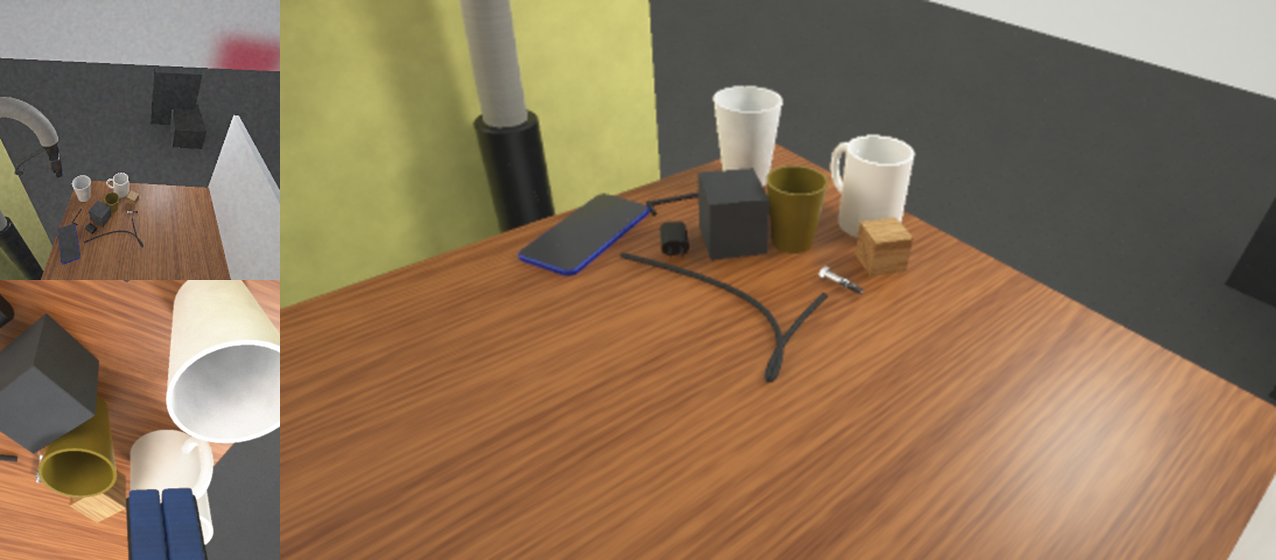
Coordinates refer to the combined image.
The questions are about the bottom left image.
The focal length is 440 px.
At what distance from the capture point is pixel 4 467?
506 mm

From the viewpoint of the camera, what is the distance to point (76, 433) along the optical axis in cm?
37.7

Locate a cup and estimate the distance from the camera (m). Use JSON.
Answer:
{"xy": [232, 374], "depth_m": 0.347}

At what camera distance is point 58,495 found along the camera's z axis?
21.44 inches

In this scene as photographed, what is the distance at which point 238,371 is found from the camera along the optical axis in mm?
346

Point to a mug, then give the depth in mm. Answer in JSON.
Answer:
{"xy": [174, 467], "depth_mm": 430}

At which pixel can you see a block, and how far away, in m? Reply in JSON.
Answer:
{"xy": [104, 501], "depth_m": 0.479}

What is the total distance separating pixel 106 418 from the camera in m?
0.42

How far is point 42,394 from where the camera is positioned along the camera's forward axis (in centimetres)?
33.1

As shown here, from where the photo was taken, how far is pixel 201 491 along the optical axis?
15.64 inches

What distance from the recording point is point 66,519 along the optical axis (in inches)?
22.97

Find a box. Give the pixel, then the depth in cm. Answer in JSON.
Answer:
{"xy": [39, 386], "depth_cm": 32.6}
